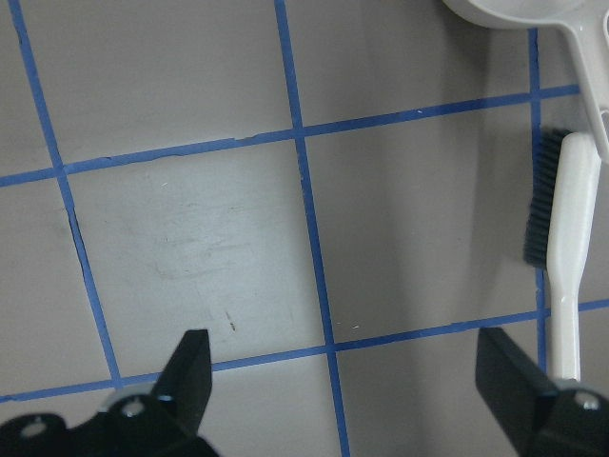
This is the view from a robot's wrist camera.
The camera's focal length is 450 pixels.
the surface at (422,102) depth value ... 17 in
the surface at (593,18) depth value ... 15 in
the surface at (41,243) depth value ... 18 in
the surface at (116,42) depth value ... 16 in
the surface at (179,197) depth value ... 18 in
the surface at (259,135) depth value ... 17 in
